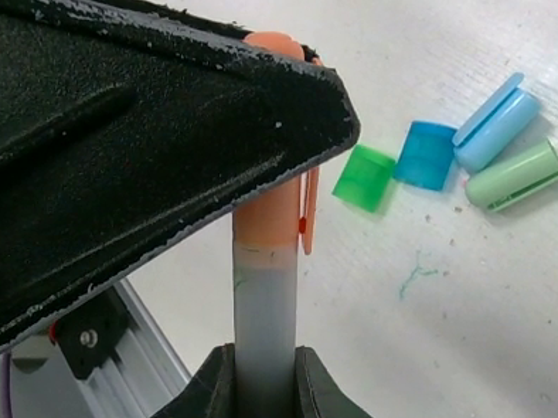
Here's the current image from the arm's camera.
Input: Measure the width of the green cap seen at column 361, row 186 from the image. (in mm)
Output: 24
Input: To pick up the blue cap seen at column 511, row 108, how wide is it across in mm?
Output: 20
Input: Estimate the camera's range to the marker seen at column 269, row 223. (in mm)
Output: 112
Input: Not the pixel distance, the real one: how far is the marker seen at column 269, row 223 from the blue cap seen at column 511, row 108 in mm?
Output: 177
Input: Does the blue cap seen at column 511, row 108 or the green cap seen at column 361, row 186 sit farther from the camera?
Output: green cap
